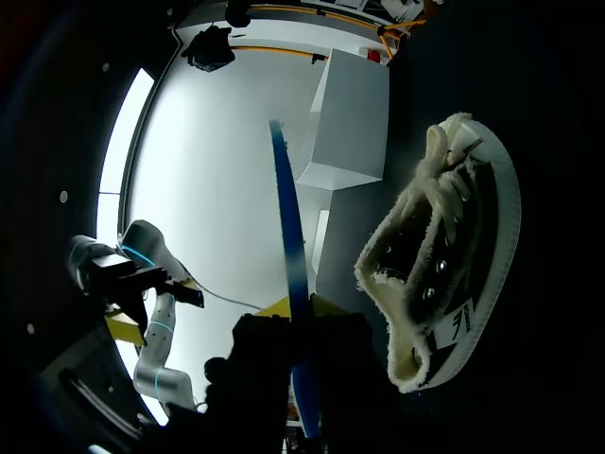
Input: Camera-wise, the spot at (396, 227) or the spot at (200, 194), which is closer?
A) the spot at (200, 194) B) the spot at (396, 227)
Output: B
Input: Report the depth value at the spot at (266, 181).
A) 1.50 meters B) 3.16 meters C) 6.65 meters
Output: A
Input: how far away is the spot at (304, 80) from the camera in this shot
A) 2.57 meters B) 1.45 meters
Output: B
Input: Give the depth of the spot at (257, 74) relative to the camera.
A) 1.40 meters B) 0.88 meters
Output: A
